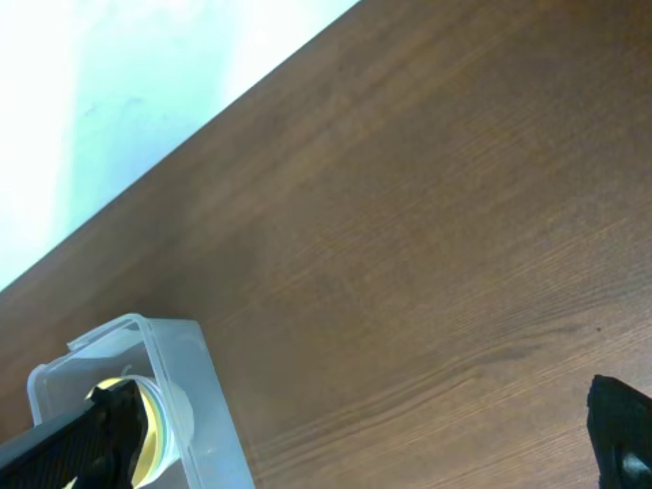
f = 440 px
Prompt: how far away is the spot at [480, 258] from the camera in this shot
Response: 416 mm

Prompt: distance the spot at [193, 29] and the spot at [356, 53]
Response: 175 mm

Prompt: How far is the spot at [106, 208] from where the picture was taken?
Response: 642 mm

Prompt: What is the distance between the camera and the spot at [453, 281]?
Response: 424 mm

Prompt: What's the range from the camera to the spot at [356, 53]?
Response: 499 mm

